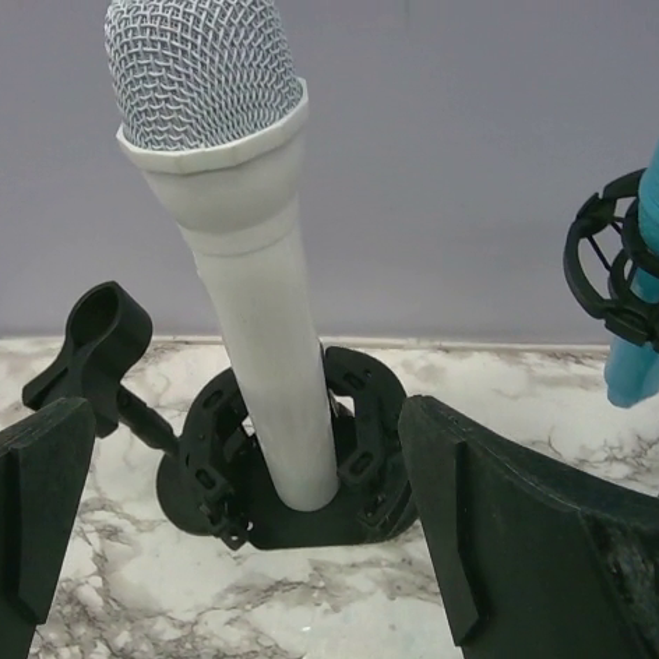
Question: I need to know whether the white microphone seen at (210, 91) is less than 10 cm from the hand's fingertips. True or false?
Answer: true

